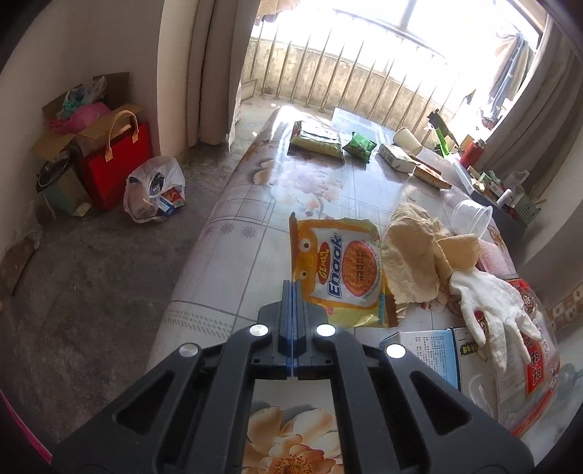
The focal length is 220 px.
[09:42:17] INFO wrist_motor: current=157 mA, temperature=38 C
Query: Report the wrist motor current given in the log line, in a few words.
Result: 157 mA
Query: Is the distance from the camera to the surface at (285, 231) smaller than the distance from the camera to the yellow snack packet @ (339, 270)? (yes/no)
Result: no
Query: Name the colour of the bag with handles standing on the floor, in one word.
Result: Red
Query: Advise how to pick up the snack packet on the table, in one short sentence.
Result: Grip it gently by an edge so that the contents aren't crushed.
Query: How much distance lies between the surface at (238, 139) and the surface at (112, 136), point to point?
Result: approximately 0.779 metres
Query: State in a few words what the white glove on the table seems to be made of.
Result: Soft knitted fabric
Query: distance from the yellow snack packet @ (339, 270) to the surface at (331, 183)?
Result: approximately 0.192 metres
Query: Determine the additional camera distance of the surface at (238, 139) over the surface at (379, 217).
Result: approximately 0.936 metres
